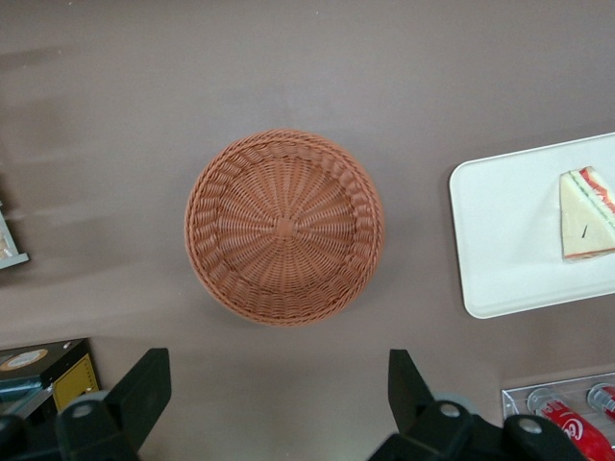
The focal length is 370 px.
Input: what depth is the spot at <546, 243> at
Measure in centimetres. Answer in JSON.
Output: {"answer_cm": 61.1}
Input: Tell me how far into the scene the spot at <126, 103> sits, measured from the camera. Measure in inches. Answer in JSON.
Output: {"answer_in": 22.1}
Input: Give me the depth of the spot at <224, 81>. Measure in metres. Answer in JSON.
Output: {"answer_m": 0.558}
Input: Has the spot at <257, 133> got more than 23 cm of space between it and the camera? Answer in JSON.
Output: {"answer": true}
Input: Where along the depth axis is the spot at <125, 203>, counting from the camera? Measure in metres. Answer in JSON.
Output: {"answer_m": 0.588}
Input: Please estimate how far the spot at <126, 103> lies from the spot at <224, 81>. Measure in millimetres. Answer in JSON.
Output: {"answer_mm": 153}
